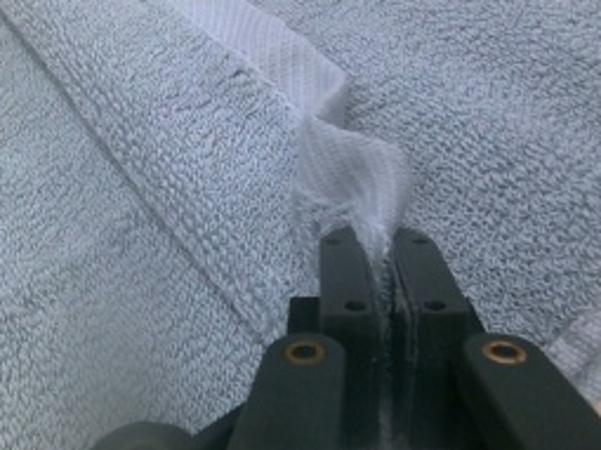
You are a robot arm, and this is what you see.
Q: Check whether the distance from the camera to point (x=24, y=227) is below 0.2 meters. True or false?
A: true
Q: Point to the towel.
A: (x=354, y=180)
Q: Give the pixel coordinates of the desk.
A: I don't see the desk anywhere in the frame.
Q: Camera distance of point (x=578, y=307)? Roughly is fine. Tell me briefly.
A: 0.09 meters from the camera.
